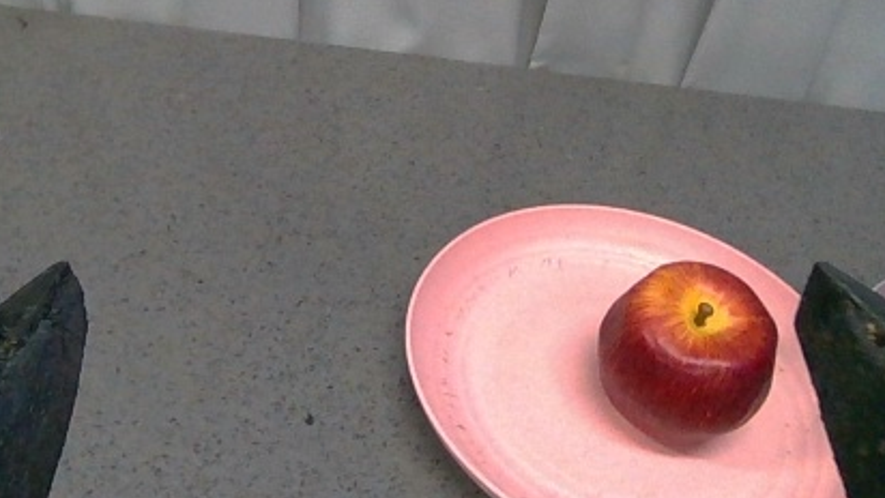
How much reach is still needed along the approach axis to get level with the apple? No need to be exact.
204 mm
Please estimate the fingertips' distance from the plate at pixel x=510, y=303. No need to be exact.
400 mm
Up or down relative to the camera picture to get the arm pointing at the apple?
down
Which direction, left or right, aligns the end effector with the apple?
right
